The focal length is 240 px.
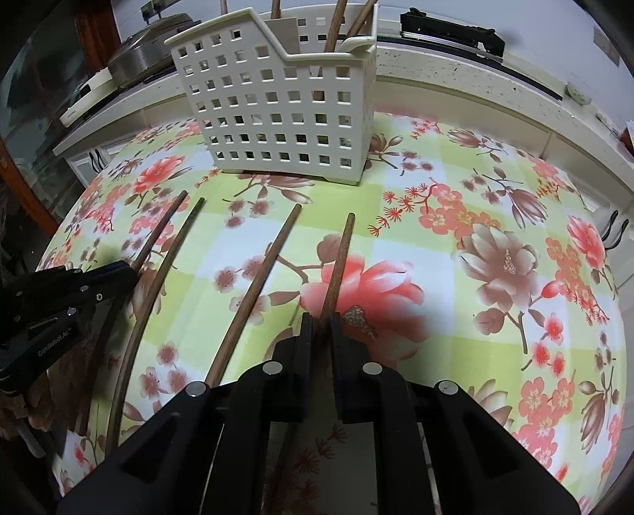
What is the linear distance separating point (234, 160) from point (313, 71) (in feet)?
0.379

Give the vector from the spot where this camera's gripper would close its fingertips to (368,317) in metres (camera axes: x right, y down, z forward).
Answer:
(0.027, -0.005, 0.004)

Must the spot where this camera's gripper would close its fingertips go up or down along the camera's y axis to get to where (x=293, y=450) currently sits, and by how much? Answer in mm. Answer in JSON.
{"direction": "down", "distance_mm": 59}

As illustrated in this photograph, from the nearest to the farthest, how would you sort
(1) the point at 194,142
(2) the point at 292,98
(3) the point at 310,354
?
1. (3) the point at 310,354
2. (2) the point at 292,98
3. (1) the point at 194,142

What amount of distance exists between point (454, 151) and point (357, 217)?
0.160 metres

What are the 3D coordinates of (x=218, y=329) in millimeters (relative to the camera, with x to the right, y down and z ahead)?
(-61, 41, 135)

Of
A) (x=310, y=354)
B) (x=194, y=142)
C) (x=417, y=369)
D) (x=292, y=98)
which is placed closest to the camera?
(x=310, y=354)

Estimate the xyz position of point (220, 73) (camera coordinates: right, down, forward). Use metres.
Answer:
(-0.071, -0.136, 0.126)

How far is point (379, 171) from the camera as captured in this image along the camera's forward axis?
0.664 ft

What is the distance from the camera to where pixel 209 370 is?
0.398 feet

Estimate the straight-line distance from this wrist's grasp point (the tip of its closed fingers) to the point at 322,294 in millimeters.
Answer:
22

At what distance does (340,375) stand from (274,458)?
7.2 cm

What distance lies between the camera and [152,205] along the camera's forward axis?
0.212m

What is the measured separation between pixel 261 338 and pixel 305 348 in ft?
0.171

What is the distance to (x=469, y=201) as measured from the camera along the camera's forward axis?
0.582 ft

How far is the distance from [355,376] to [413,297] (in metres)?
0.078

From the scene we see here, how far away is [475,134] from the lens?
0.243 metres

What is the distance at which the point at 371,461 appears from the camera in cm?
9.0

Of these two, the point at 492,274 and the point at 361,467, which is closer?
the point at 361,467

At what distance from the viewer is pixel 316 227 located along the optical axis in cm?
17.2

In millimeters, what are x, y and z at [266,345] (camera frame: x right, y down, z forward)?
(-29, 47, 129)

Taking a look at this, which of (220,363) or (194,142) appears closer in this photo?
(220,363)

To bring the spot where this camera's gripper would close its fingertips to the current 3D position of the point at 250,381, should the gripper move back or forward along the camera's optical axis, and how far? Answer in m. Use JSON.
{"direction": "back", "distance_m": 0.061}

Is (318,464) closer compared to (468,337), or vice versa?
(318,464)

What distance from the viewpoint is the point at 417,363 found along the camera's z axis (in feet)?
0.380

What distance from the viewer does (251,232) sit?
174 millimetres

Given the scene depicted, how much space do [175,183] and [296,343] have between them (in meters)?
0.234
